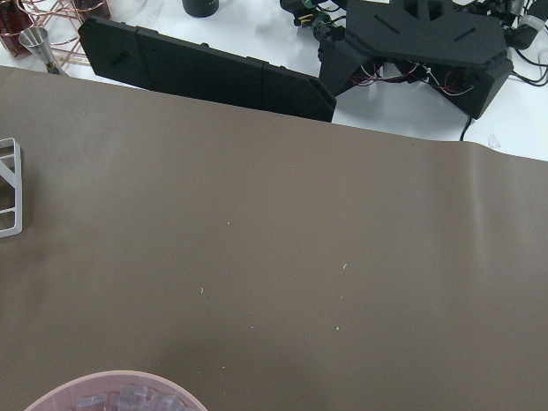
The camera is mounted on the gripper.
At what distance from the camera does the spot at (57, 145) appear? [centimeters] ~53.4 centimeters
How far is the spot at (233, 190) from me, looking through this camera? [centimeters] ~51.4 centimeters
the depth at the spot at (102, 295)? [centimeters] ~45.0 centimeters
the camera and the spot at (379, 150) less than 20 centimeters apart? no
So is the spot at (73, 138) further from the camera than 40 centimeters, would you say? yes
